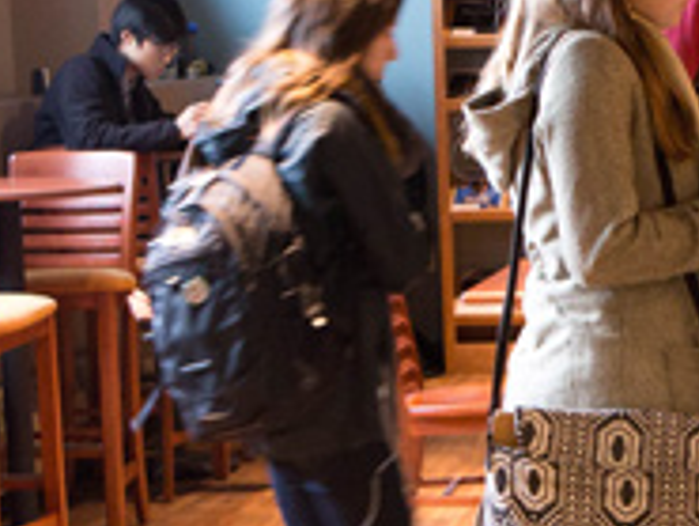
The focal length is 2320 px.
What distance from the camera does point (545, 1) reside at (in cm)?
297

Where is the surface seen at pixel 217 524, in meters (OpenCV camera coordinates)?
(-0.35, 0.71, 6.52)

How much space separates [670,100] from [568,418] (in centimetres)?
43

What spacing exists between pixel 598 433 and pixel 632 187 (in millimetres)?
311

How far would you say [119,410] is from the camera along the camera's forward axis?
6.23 metres

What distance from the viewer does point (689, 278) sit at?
298 centimetres

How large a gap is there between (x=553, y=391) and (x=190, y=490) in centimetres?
421

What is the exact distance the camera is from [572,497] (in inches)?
115

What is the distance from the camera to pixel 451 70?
9383 mm

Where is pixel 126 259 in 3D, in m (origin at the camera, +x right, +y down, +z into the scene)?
(-0.56, -0.01, 6.24)

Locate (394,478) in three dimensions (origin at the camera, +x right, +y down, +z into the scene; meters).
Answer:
(0.07, 0.32, 3.47)

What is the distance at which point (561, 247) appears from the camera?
9.67 ft

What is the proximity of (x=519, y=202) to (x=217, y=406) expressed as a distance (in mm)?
523

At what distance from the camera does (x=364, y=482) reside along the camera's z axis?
136 inches

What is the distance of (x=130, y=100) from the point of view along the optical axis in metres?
7.50

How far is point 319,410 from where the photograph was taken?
3.33m

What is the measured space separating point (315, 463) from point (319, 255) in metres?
0.32

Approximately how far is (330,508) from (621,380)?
679mm
